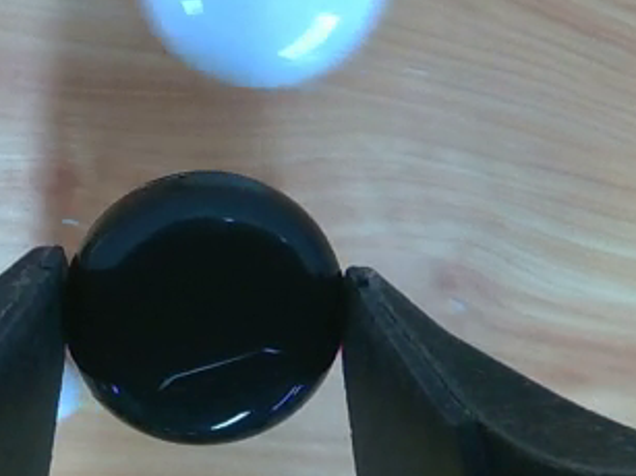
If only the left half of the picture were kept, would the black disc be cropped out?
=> no
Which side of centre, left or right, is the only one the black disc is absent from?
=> right
